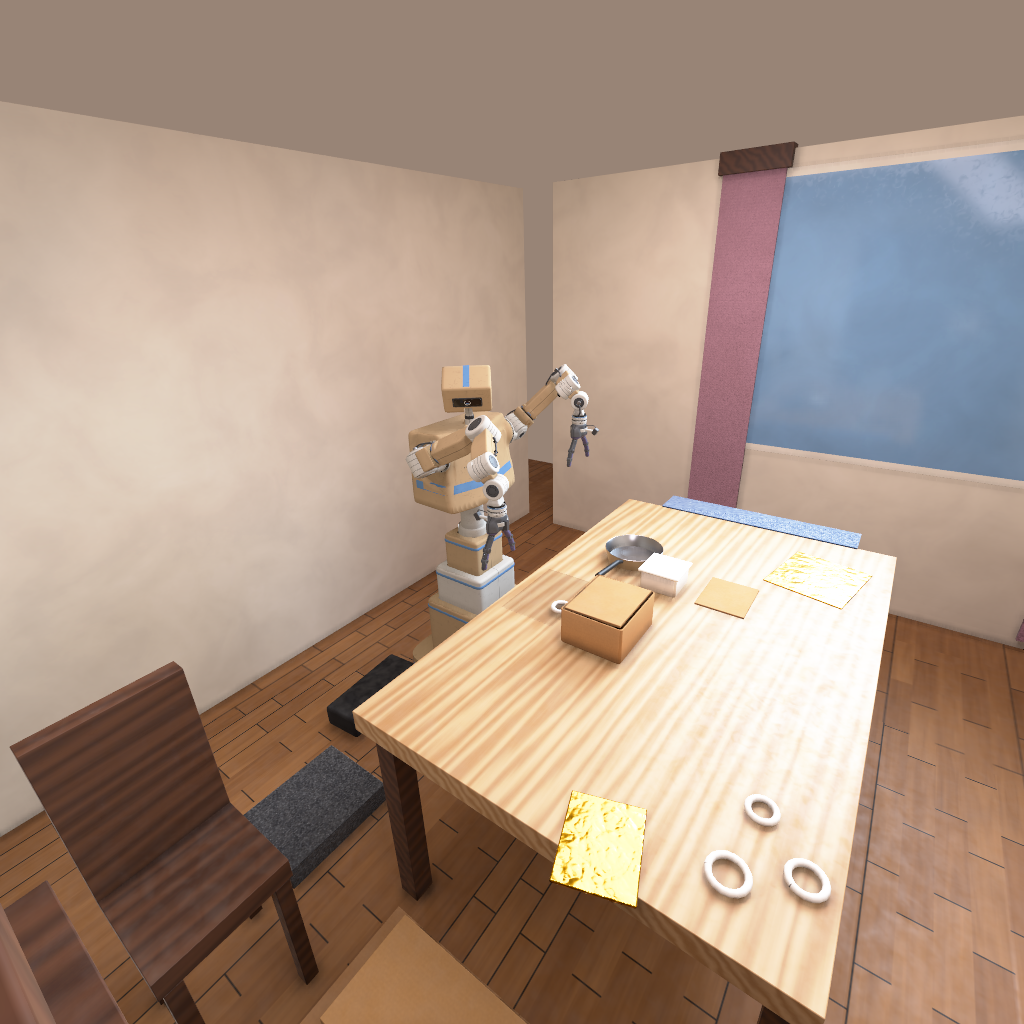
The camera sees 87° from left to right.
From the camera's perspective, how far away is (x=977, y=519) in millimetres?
2609

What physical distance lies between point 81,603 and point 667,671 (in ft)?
6.839

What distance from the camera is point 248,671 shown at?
2.605 meters

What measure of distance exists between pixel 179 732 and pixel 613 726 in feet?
3.532

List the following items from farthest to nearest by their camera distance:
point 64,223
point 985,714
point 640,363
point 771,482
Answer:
point 640,363 → point 771,482 → point 985,714 → point 64,223

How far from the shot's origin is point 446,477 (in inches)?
78.21

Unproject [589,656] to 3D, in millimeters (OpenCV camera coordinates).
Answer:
(228, 425, 1573)

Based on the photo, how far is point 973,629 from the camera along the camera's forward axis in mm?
2778

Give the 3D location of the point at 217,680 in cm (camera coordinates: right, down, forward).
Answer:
(-136.6, 78.2, 248.4)

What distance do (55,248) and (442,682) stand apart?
183.7cm

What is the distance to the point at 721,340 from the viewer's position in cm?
299.4

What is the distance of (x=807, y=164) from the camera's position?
252.3 centimetres

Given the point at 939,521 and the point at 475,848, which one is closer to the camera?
the point at 475,848

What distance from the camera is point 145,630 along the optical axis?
7.151 feet

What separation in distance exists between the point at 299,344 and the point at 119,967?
227.8cm

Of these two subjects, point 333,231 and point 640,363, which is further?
point 640,363

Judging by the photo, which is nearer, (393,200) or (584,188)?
(393,200)

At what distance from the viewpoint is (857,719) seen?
1326 millimetres

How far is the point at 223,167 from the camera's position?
2045 millimetres

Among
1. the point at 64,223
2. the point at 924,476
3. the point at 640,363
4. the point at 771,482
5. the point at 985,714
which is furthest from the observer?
the point at 640,363

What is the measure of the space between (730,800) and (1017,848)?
1471 millimetres

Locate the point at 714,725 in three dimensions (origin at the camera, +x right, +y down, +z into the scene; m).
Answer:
(0.500, 0.527, 1.322)

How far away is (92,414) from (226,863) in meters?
1.538
